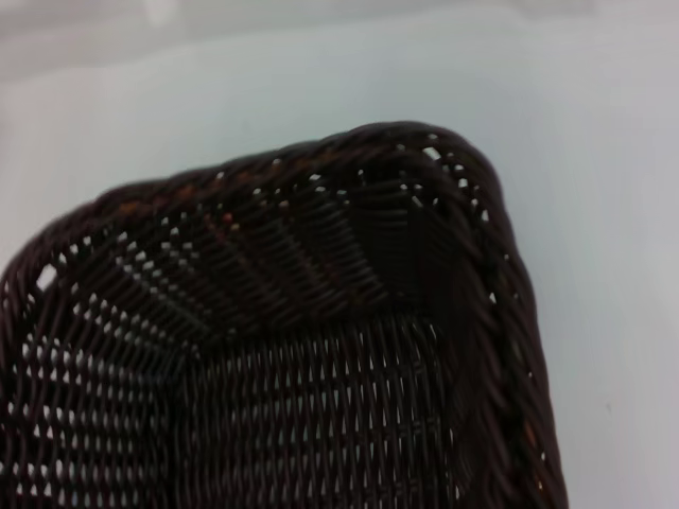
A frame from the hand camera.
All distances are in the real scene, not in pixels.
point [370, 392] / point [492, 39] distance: 0.23 metres
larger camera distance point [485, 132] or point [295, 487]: point [485, 132]
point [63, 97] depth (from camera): 0.46 metres
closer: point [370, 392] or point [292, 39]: point [370, 392]
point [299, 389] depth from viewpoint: 0.35 metres
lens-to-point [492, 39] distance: 0.40 metres
